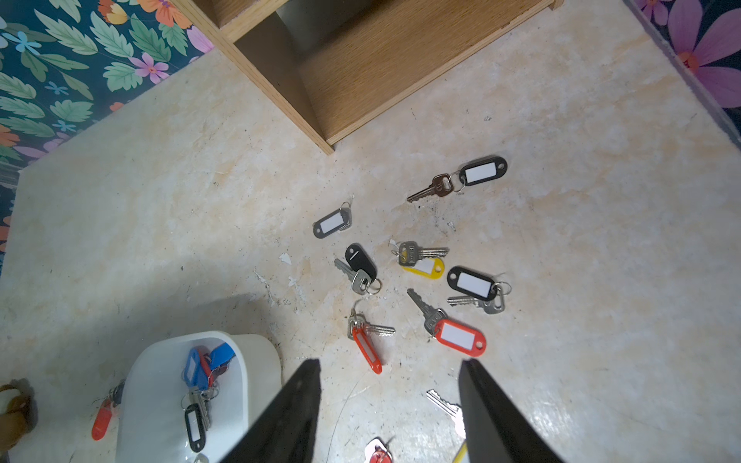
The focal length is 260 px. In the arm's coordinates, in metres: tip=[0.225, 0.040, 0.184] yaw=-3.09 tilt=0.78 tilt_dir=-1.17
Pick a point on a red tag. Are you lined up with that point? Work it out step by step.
Red tag: at (454, 335)
Where the gripper would land if lowered vertically: (439, 329)
Error right in the image ~ 0.014 m
Error up in the image ~ -0.005 m
Image right, in the arm's axes = (cos(yaw), sin(yaw)) = (cos(-3.09), sin(-3.09)) = (-0.999, -0.052)
Image up, in the arm's axes = (-sin(yaw), cos(yaw)) = (0.052, -0.999)
Move = error right * image right + error up * image up = 0.014 * (-0.999, -0.052) + (-0.005) * (0.052, -0.999) = (-0.014, 0.004) m
New position = tip + move = (0.225, 0.040) + (-0.014, 0.004) = (0.211, 0.044) m
Distance to move = sqrt((-0.014)**2 + 0.004**2) = 0.015 m
Lined up (within 0.02 m)? 0.015 < 0.02, so yes
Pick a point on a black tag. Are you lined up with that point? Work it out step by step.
Black tag: at (356, 256)
Where the gripper would land if lowered vertically: (439, 329)
Error right in the image ~ -0.091 m
Error up in the image ~ 0.071 m
Image right, in the arm's axes = (cos(yaw), sin(yaw)) = (cos(-3.09), sin(-3.09)) = (-0.999, -0.052)
Image up, in the arm's axes = (-sin(yaw), cos(yaw)) = (0.052, -0.999)
Move = error right * image right + error up * image up = -0.091 * (-0.999, -0.052) + 0.071 * (0.052, -0.999) = (0.095, -0.066) m
New position = tip + move = (0.225, 0.040) + (0.095, -0.066) = (0.320, -0.026) m
Distance to move = sqrt(0.095**2 + (-0.066)**2) = 0.116 m
Lined up (within 0.02 m)? 0.116 >= 0.02, so no
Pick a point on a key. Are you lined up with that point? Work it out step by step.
Key: at (441, 187)
Where the gripper would land if lowered vertically: (439, 329)
Error right in the image ~ 0.008 m
Error up in the image ~ 0.140 m
Image right, in the arm's axes = (cos(yaw), sin(yaw)) = (cos(-3.09), sin(-3.09)) = (-0.999, -0.052)
Image up, in the arm's axes = (-sin(yaw), cos(yaw)) = (0.052, -0.999)
Move = error right * image right + error up * image up = 0.008 * (-0.999, -0.052) + 0.140 * (0.052, -0.999) = (-0.001, -0.140) m
New position = tip + move = (0.225, 0.040) + (-0.001, -0.140) = (0.224, -0.100) m
Distance to move = sqrt((-0.001)**2 + (-0.140)**2) = 0.140 m
Lined up (within 0.02 m)? 0.140 >= 0.02, so no
